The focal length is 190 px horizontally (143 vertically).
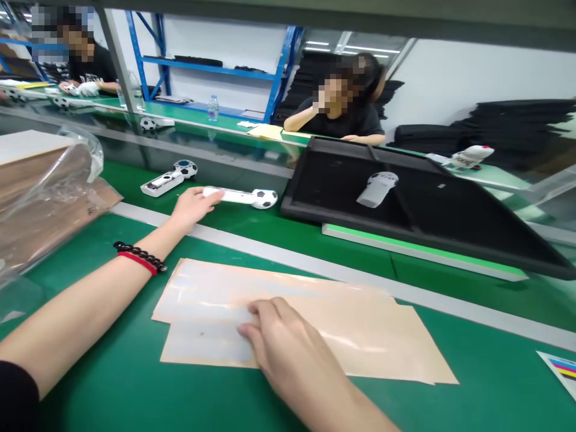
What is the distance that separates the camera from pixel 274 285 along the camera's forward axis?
29.1 cm

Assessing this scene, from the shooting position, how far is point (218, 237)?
33.1 cm

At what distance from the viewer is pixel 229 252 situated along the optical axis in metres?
0.318

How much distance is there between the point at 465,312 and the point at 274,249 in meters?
0.307

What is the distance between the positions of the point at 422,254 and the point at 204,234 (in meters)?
0.436

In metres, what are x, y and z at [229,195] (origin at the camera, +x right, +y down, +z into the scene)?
(-0.111, -0.052, 0.342)

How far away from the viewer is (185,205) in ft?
0.945

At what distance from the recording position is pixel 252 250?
33.8 cm

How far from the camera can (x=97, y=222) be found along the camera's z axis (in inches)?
11.09

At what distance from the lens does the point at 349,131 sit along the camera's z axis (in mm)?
1215

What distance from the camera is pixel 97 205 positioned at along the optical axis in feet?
0.874

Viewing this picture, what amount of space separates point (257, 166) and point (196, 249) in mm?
501

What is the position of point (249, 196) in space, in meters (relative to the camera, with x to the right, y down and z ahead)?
(-0.082, -0.054, 0.388)

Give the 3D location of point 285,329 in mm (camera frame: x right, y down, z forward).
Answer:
(-4, 147, 189)

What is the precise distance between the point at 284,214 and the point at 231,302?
0.249 metres

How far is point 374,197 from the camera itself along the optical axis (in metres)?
0.513

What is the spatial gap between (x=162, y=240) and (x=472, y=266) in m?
0.583
